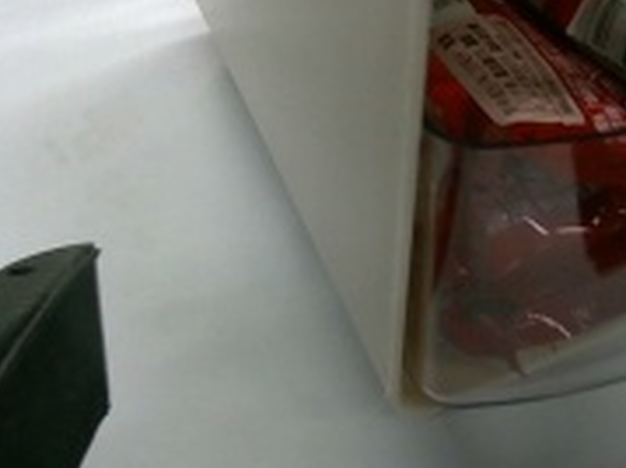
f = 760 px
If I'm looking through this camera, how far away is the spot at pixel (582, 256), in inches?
~4.3 inches

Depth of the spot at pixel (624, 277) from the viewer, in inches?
~4.3 inches

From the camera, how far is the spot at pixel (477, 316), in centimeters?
~11.1 centimeters

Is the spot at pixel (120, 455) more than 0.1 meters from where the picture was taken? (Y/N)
Y

